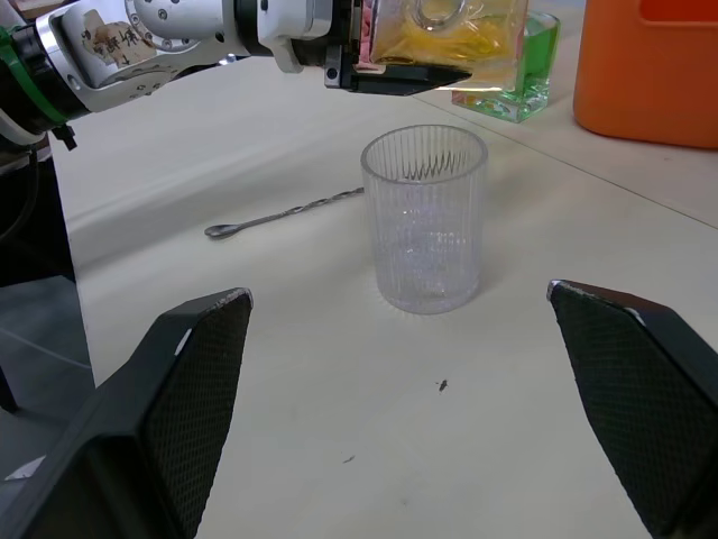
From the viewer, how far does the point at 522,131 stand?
1.437ft

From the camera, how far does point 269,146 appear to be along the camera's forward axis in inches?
18.39

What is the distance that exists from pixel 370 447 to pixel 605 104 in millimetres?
358

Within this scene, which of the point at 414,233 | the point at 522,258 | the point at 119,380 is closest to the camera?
the point at 119,380

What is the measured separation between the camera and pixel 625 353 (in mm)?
75

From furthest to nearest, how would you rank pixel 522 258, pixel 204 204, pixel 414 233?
pixel 204 204, pixel 522 258, pixel 414 233

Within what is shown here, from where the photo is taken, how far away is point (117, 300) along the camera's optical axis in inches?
12.44

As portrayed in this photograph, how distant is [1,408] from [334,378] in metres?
1.36

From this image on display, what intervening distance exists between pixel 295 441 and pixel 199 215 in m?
0.24

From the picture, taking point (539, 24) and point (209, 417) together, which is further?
point (539, 24)

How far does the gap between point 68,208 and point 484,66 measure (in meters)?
0.40

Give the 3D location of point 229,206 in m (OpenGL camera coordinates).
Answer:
(-0.116, 0.055, -0.393)

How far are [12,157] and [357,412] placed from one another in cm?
29.3

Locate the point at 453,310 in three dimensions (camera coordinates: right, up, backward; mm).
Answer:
(60, -27, -277)

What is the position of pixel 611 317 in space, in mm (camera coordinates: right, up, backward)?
(46, -9, -79)

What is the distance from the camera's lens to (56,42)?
0.856 ft

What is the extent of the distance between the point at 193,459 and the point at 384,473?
0.15 m

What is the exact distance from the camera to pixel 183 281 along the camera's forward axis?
0.32 meters

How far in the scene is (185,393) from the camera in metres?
0.07

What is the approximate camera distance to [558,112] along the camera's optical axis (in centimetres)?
46.1

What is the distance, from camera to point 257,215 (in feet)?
1.24

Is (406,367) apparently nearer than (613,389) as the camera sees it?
No

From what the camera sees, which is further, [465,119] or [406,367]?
[465,119]
